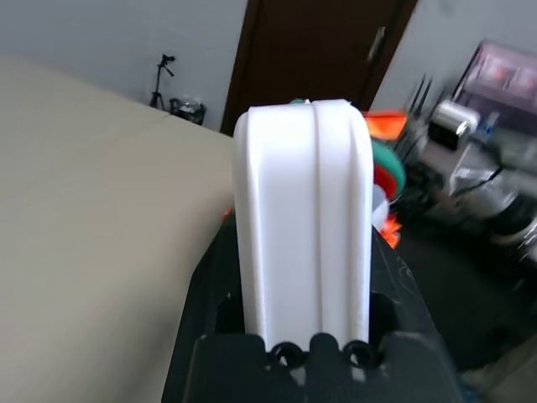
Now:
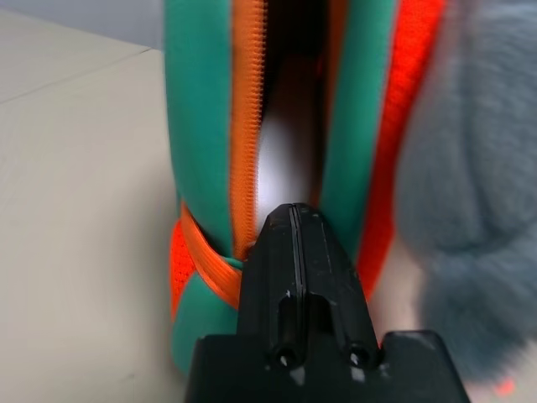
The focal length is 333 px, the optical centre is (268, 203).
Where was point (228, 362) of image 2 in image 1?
on the gripper
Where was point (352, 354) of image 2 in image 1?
on the gripper
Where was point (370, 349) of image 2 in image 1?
on the gripper
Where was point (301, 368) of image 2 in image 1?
on the gripper
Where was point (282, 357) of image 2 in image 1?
on the gripper
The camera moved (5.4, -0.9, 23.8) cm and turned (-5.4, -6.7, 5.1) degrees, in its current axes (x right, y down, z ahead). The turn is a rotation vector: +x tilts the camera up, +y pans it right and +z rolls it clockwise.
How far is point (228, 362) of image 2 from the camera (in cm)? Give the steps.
Same point in image 1: it moves with the camera, so can't triangulate
Estimated depth ≈ 6.1 cm
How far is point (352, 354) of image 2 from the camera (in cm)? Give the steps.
Same point in image 1: it moves with the camera, so can't triangulate
Estimated depth ≈ 6.6 cm
